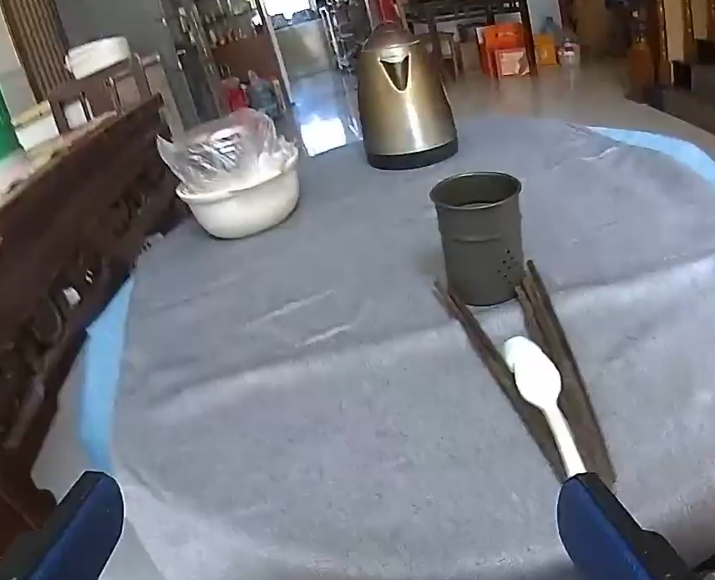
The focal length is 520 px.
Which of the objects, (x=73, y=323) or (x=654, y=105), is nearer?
(x=73, y=323)

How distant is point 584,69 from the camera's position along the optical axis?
161.40 inches

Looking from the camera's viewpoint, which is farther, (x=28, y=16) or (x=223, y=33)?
(x=223, y=33)

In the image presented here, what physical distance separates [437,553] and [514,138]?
74.5 cm

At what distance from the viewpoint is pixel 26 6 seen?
6.803 feet

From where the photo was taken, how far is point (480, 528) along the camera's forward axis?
27.4 centimetres

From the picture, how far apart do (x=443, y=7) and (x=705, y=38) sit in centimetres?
215.6

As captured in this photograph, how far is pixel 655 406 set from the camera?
1.110 ft

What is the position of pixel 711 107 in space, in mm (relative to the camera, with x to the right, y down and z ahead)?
(2133, -1141, 2410)

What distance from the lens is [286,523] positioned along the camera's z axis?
0.985 ft

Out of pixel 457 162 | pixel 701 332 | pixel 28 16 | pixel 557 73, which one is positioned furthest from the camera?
pixel 557 73

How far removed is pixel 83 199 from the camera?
0.663 metres

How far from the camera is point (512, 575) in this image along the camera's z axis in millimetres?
250

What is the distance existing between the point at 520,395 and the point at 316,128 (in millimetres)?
3462

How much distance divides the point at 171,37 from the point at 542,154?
2.636 meters

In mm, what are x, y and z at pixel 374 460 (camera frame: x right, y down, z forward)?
(12, 115, 335)

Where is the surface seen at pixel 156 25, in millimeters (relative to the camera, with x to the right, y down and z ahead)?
(-1139, -1557, 2523)

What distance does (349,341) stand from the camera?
0.452m

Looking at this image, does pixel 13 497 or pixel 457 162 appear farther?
pixel 457 162

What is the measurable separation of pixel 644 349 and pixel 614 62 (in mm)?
4868

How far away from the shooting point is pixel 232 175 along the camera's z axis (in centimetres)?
65.4

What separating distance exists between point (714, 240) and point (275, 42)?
4554mm

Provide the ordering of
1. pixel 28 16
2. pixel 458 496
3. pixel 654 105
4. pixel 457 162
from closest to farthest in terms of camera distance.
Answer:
pixel 458 496 → pixel 457 162 → pixel 28 16 → pixel 654 105
